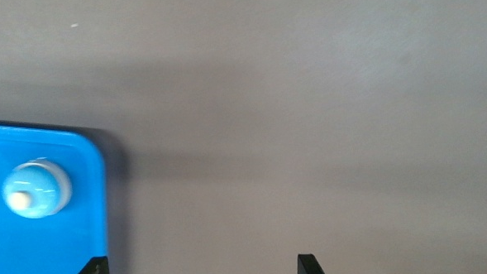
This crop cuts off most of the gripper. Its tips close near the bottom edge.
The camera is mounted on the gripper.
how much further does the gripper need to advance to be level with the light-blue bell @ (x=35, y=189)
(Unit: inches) 6.7 in.
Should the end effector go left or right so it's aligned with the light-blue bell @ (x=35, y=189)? The answer is left.
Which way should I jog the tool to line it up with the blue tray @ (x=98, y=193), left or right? That's left.
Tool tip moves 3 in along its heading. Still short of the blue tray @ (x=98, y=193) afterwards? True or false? true
